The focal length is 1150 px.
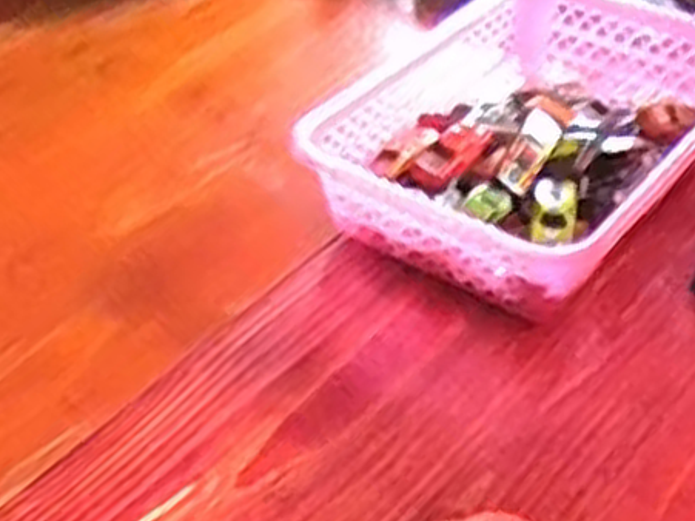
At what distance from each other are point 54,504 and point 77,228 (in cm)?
22.4

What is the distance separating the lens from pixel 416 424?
633 mm

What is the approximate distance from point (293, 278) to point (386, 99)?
14.6 cm

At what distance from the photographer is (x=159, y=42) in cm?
97.5

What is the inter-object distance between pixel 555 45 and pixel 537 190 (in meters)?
0.198

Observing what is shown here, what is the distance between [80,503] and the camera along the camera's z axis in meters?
0.598

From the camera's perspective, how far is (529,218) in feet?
2.413

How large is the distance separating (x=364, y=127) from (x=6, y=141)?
0.882 ft

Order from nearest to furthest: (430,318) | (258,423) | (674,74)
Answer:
(258,423), (430,318), (674,74)

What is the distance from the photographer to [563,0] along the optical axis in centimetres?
87.7

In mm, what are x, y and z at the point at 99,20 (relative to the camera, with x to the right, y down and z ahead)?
(-212, -205, 1001)

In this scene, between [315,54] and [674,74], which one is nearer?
[674,74]

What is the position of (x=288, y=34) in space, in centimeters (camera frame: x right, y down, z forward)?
(-4.9, -19.0, 98.0)

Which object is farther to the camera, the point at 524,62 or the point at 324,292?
the point at 524,62

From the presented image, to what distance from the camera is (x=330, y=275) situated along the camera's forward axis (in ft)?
2.412

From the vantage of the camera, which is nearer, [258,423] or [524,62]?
[258,423]

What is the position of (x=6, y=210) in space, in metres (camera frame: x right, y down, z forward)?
(-0.228, -0.033, 0.783)

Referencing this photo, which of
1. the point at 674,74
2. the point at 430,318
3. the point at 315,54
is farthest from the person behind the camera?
the point at 315,54

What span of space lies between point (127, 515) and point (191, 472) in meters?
0.041

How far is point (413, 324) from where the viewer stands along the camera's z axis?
69.8 centimetres

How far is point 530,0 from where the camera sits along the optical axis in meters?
0.874

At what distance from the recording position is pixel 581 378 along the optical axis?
0.656m

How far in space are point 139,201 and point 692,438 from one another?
1.303 feet
